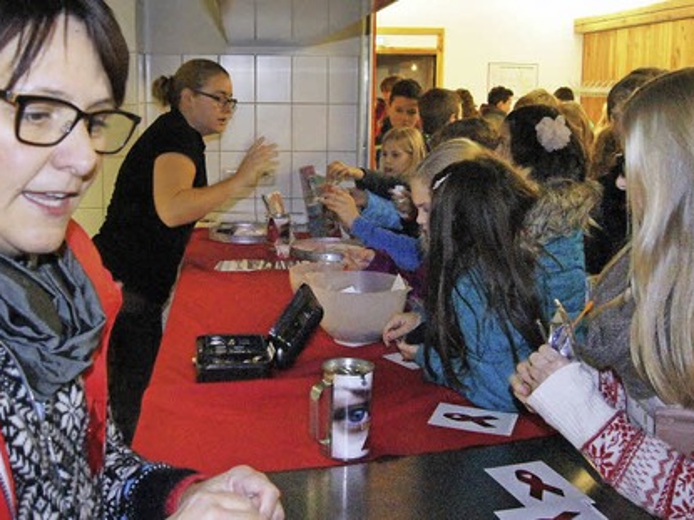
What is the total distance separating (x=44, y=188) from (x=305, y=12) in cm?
331

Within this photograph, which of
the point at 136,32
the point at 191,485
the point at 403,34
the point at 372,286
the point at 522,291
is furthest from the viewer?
the point at 403,34

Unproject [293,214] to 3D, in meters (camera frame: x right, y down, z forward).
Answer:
(-0.33, -0.28, 5.12)

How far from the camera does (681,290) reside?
132 centimetres

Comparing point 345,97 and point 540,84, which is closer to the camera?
point 345,97

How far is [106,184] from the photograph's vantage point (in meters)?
5.07

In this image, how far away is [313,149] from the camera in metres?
5.09

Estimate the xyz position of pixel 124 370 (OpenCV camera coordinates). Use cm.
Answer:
(-92, 46, 340)

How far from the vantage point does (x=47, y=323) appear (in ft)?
3.32

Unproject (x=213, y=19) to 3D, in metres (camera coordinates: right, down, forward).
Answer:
(-0.79, -1.42, 4.88)

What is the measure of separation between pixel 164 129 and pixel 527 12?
23.4ft

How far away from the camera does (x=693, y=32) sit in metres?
7.38

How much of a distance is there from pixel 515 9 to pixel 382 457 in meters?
8.82

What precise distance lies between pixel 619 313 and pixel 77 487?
38.6 inches

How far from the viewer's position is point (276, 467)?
4.74ft

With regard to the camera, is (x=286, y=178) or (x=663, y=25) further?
(x=663, y=25)

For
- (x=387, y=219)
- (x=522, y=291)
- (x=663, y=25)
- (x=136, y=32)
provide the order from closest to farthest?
1. (x=522, y=291)
2. (x=387, y=219)
3. (x=136, y=32)
4. (x=663, y=25)

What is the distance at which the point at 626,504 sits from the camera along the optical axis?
129cm

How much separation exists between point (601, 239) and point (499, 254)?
5.72 feet

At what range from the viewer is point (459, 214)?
1.98 m

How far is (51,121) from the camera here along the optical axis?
0.91 m

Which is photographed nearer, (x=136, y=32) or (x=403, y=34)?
(x=136, y=32)

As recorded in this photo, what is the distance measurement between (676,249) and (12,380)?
101 centimetres
